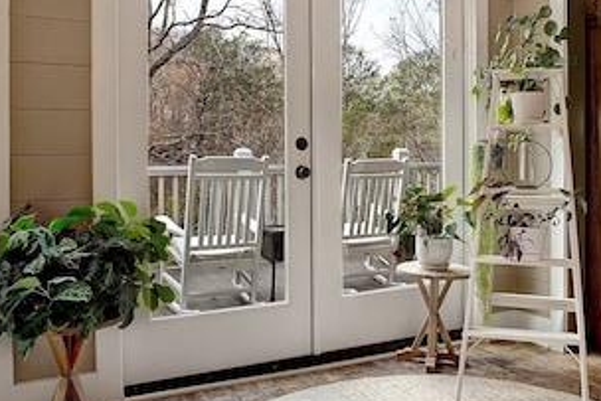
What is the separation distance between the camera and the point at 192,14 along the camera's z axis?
3.04 m

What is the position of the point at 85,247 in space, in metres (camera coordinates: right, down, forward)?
(-0.78, 0.17, 2.47)

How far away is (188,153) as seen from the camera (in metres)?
3.06

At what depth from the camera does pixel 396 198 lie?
3.56 m

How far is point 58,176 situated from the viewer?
2760 millimetres

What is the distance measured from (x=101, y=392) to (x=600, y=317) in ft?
8.39

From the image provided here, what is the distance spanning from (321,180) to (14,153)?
4.63 feet

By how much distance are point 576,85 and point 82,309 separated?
269 centimetres

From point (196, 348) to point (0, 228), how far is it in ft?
3.38

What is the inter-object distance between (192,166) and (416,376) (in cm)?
148

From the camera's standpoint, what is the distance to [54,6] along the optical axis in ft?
8.85

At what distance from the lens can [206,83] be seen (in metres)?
3.08

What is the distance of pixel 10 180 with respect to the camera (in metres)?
2.68

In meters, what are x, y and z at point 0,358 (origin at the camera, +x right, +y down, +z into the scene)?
(-1.17, 0.62, 2.71)

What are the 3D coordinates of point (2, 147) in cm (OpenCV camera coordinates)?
(-116, -22, 263)

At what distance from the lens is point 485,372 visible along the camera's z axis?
3.20 meters

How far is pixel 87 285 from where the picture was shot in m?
2.36

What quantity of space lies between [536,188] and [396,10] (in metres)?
1.33
